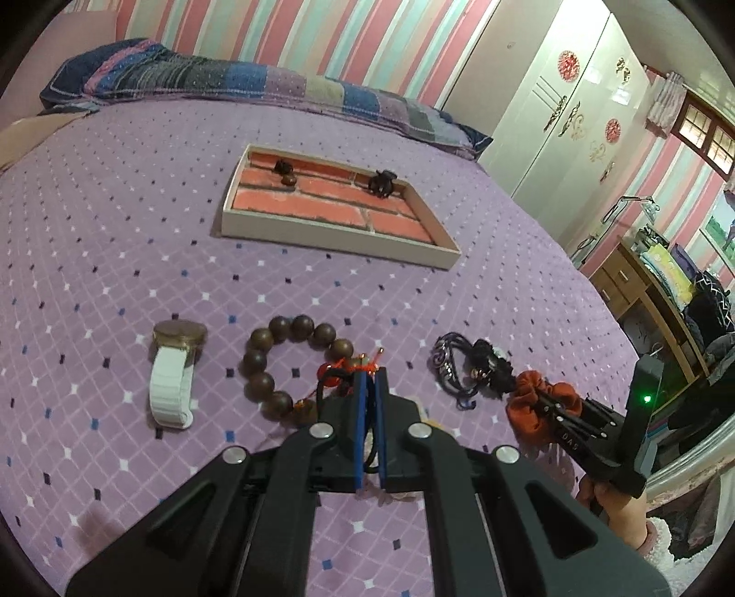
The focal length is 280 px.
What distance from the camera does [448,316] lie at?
33.5 cm

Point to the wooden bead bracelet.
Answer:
[285,363]

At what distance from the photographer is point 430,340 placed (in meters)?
0.29

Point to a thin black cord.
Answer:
[332,380]

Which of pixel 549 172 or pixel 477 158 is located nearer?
pixel 477 158

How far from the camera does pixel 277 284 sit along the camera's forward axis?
268 millimetres

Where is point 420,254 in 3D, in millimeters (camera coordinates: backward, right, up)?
(-383, 73, 65)

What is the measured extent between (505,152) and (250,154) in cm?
144.8

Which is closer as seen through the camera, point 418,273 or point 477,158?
point 418,273

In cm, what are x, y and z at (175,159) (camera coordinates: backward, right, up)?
(-37.3, -34.4, 25.4)

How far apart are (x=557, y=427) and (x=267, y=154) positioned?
566 millimetres

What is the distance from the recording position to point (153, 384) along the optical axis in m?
0.13

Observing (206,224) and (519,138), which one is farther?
(519,138)

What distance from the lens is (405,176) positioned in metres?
0.67

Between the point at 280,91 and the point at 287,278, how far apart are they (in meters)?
0.98

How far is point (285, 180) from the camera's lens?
0.41m

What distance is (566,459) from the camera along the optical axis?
0.25 metres

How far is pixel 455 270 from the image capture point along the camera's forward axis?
0.43 meters

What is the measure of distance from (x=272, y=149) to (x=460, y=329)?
0.42 m
